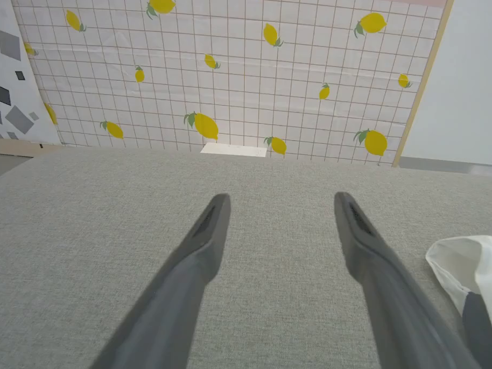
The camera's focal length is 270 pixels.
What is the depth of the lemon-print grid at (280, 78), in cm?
83.0
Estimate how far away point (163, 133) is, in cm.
91.2
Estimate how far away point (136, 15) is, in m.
0.721
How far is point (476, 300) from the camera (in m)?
0.204
